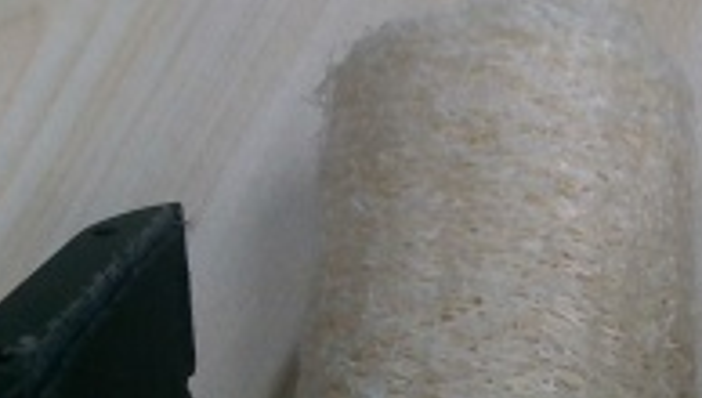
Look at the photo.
does the camera sit more than 8.4 centimeters from point x=247, y=106
Options: No | Yes
=> Yes
i need the depth for point x=656, y=360
Options: 26 centimeters | 46 centimeters | 15 centimeters | 9 centimeters
=> 9 centimeters
I'd like the distance from the camera to point x=287, y=218.
Options: 13 centimeters | 6 centimeters | 29 centimeters
=> 13 centimeters
Check whether the distance from the camera to point x=171, y=12 exceeds 30 centimeters.
Options: Yes | No
=> No
